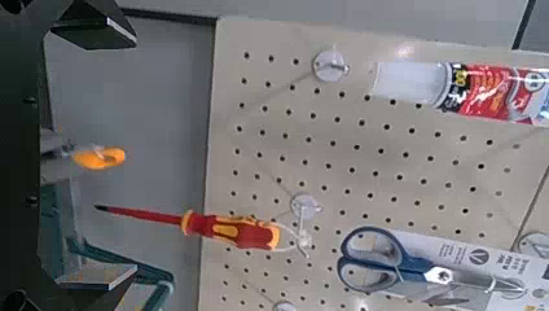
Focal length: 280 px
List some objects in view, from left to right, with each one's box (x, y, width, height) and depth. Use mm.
1. orange plastic object: [181, 210, 99, 40], 277 mm
2. beige pegboard: [199, 17, 350, 294], 336 mm
3. metal pegboard hook: [312, 47, 39, 35], 314 mm
4. blue-handled scissors: [338, 227, 186, 66], 291 mm
5. red white glue tube: [370, 62, 179, 65], 212 mm

